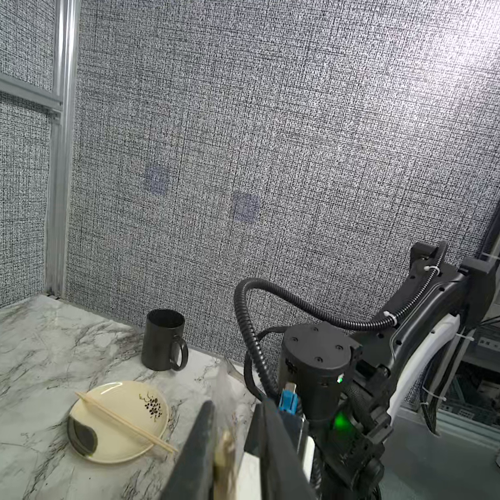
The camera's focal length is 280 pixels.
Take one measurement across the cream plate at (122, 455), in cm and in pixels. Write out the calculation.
Actual size: about 13.2 cm
Edge pixels: (113, 382), (124, 462)
Size in the image = sqrt((124 - 113)^2 + (462 - 382)^2) = 81 px
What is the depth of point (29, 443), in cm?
38.8
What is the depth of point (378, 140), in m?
0.577
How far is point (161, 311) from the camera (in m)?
0.618
